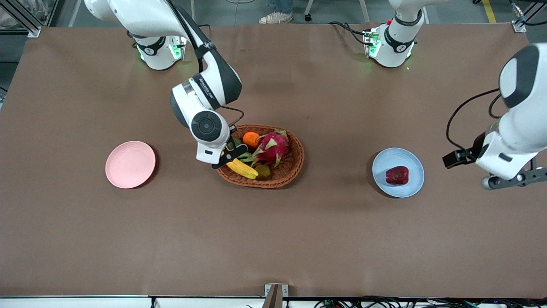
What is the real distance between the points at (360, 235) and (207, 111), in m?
0.72
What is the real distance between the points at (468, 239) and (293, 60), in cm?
99.0
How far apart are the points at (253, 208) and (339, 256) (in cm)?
35.4
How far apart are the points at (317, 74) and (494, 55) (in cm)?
82.6
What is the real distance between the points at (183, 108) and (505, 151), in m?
0.67
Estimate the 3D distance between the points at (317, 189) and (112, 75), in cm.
105.8
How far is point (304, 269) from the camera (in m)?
0.98
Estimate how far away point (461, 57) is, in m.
1.30
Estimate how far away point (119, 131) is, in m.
1.19
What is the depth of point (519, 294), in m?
0.94
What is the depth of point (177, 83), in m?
1.27
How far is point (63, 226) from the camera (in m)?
1.05
